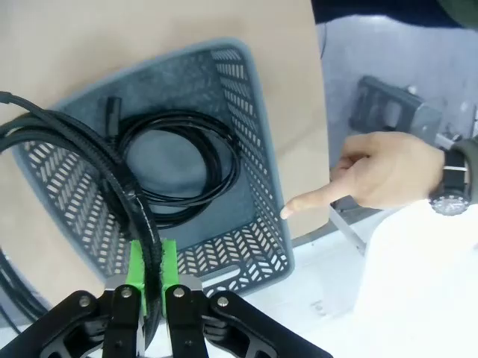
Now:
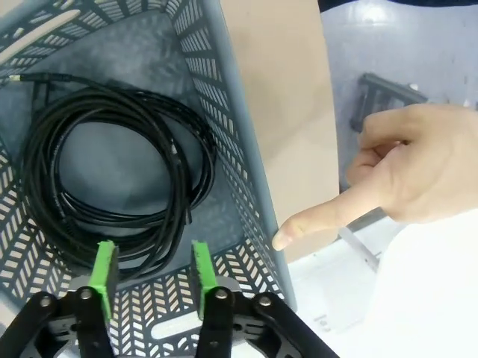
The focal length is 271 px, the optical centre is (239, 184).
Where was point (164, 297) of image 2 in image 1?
[195, 261]
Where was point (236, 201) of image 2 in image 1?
[253, 189]
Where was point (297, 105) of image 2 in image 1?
[299, 121]
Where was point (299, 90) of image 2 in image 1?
[301, 110]
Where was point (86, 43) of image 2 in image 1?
[149, 72]
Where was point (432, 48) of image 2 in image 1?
[431, 52]
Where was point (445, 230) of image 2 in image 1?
[426, 223]
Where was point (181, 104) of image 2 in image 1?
[217, 120]
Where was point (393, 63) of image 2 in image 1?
[393, 67]
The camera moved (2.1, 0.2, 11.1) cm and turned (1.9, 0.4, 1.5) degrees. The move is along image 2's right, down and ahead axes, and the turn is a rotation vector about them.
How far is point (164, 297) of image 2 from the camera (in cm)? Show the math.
Match in image 1: (195, 261)
Lens distortion: too large to triangulate
Estimated depth ≈ 30.0 cm
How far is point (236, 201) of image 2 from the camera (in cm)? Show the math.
Match in image 1: (253, 189)
Lens distortion: small
With the camera's turn undone = (253, 189) rotated by (-1.9, -0.4, -1.5) degrees = (251, 198)
Disparity in x = 251 - 236 = 15 px
Pixels from centre = 251 - 239 = 12 px
Depth = (focal length · move right - pixels from centre · move ahead) / disparity = (271 · 2.1 - 12 · 11.1) / 15 = (569.1 - 133.2) / 15 = 435.9 / 15 = 29.1 cm
